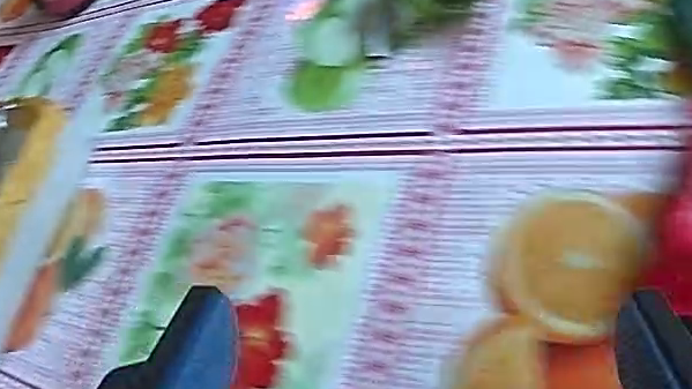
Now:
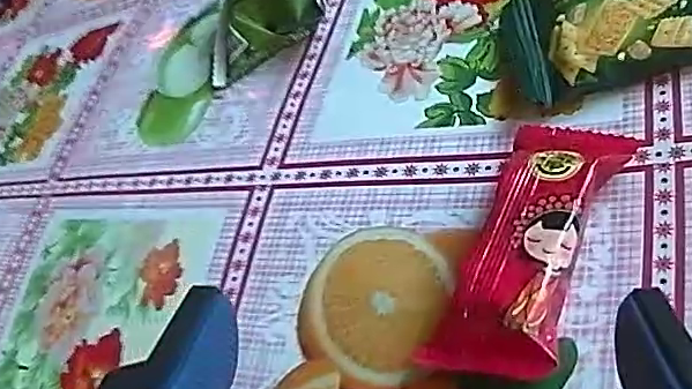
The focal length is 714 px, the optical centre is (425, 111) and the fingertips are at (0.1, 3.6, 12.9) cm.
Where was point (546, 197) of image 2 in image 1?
out of view
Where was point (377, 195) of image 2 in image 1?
[559, 160]
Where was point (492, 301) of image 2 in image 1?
out of view
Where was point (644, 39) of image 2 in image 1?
out of view
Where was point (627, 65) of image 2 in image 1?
out of view
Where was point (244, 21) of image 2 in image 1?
out of view
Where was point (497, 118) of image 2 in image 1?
[673, 93]
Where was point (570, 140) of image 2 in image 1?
out of view
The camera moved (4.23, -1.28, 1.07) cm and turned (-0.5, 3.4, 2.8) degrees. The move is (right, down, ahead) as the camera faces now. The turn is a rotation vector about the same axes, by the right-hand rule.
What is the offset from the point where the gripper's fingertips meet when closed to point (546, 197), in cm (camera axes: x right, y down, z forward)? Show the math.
Match in image 1: out of view, so can't triangulate
Estimated depth ≈ 16.4 cm
Right of the camera = (x − centre x) × depth / focal length = (546 − 425) × 16.4 / 714 = 2.8 cm
Down from the camera = (y − centre y) × depth / focal length = (197 − 111) × 16.4 / 714 = 2.0 cm
Offset = (right, down, depth) − fingertips = (2.8, 2.0, 16.4) − (0.1, 3.6, 12.9) = (2.7, -1.6, 3.5) cm
Would the fingertips close on that exact spot? no
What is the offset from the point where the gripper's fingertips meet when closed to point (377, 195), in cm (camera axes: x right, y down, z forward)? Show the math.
Match in image 1: (559, 160)
Lens distortion: small
Corrected for the turn = (559, 160) rotated by (0.5, -3.4, -2.8) degrees = (518, 148)
Shift in x = 518 − 377 = 141 px
Pixels from centre = 518 − 425 = 93 px
Depth = (focal length × move right − pixels from centre × move ahead) / shift = (714 × 4.23 − 93 × 1.07) / 141 = (3020.22 − 99.51) / 141 = 2920.71 / 141 = 20.7 cm
Right of the camera = (x − centre x) × depth / focal length = (377 − 425) × 20.7 / 714 = -1.4 cm
Down from the camera = (y − centre y) × depth / focal length = (195 − 111) × 20.7 / 714 = 2.4 cm
Offset = (right, down, depth) − fingertips = (-1.4, 2.4, 20.7) − (0.1, 3.6, 12.9) = (-1.5, -1.2, 7.8) cm
Would the fingertips close on that exact spot? no
